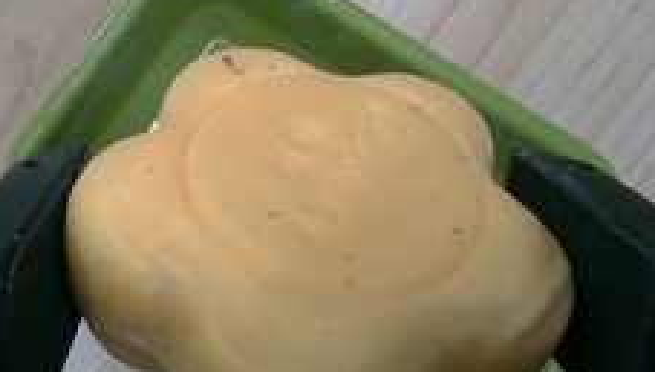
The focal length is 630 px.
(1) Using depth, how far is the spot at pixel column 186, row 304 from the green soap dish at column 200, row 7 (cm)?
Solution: 11.0cm
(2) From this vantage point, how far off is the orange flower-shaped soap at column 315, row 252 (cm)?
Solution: 6.8cm
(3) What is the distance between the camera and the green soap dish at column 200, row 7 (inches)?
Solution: 6.2in
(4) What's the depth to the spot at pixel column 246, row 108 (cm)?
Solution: 7.8cm
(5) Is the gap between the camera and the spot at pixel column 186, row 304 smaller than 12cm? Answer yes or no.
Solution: Yes
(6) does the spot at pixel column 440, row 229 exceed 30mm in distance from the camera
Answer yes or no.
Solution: Yes
